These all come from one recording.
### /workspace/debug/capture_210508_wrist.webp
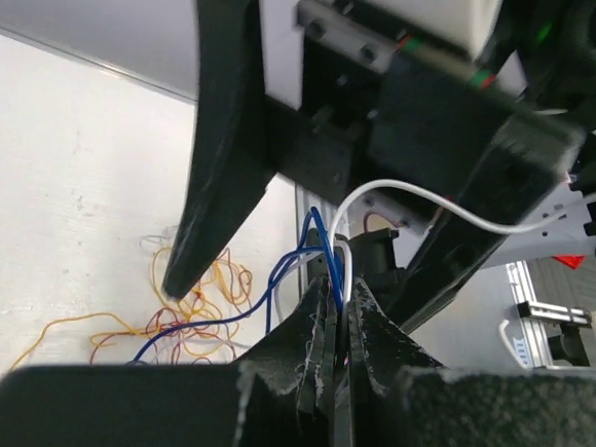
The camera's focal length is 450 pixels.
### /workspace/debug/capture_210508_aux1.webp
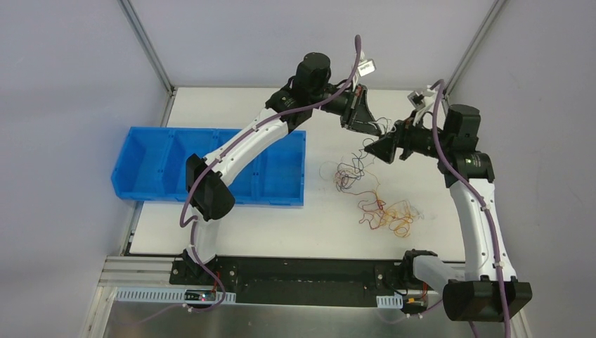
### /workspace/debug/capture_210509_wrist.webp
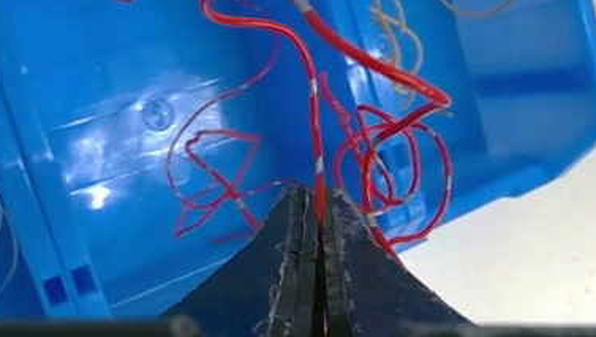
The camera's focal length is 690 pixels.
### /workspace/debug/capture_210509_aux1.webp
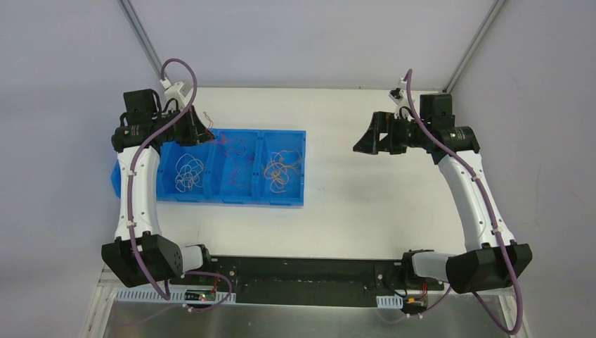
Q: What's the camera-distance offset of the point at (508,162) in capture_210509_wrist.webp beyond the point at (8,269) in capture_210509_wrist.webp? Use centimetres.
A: Something like 9.0 cm.
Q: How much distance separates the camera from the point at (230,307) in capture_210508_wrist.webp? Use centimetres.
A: The point at (230,307) in capture_210508_wrist.webp sits about 51.7 cm away.
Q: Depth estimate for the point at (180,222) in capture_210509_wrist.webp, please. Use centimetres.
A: Somewhere near 39.6 cm.
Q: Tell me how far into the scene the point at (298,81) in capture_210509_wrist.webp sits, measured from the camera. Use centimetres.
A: I'd say 36.2 cm.
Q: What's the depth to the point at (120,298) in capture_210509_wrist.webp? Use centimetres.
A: 38.0 cm or so.
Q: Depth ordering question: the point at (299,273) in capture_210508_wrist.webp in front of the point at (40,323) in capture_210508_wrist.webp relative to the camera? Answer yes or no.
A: no
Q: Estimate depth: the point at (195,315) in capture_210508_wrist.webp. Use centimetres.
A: Its depth is about 49.2 cm.
